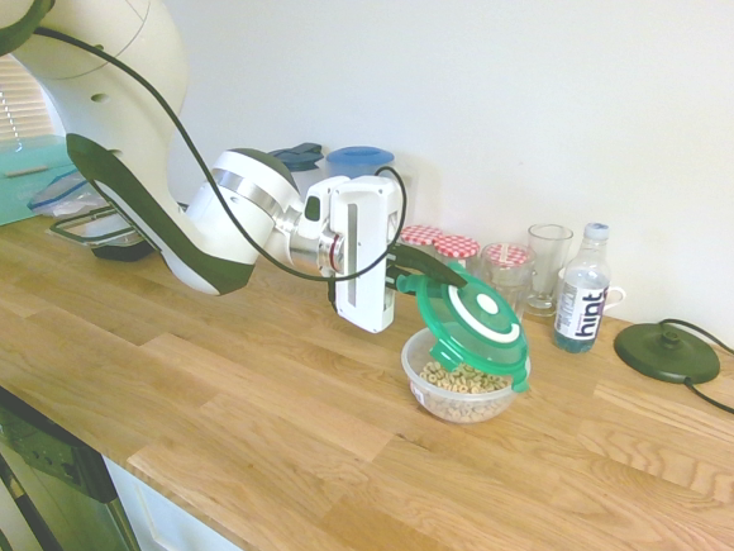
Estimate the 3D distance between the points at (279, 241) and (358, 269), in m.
0.11
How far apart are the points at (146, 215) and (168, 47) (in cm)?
14.5
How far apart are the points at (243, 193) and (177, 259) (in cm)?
10.3
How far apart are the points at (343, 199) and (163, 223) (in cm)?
19.9
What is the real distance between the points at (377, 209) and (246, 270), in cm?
16.9
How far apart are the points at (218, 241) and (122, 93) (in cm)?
19.4
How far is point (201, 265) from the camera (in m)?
0.52
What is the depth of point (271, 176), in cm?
56.6
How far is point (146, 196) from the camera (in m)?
0.43
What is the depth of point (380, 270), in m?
0.60
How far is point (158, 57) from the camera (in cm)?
36.7
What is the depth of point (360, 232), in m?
0.58
